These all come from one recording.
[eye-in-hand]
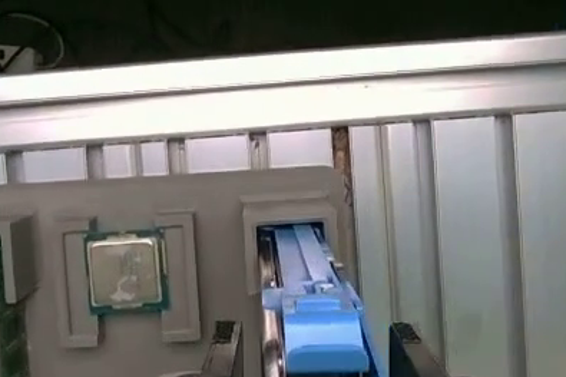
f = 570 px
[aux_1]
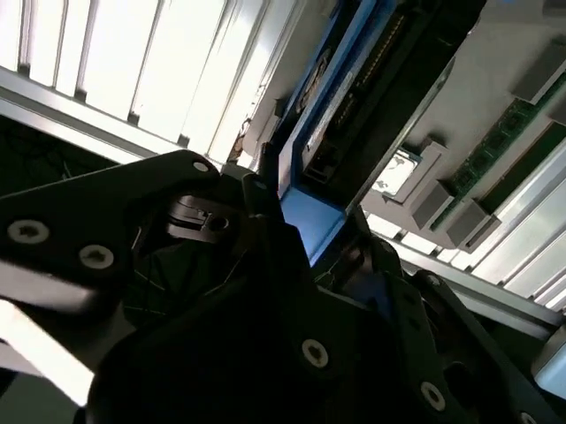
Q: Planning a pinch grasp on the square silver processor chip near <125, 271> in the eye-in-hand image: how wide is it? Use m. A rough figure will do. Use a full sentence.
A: The width of the square silver processor chip near <125, 271> in the eye-in-hand image is 0.04 m.
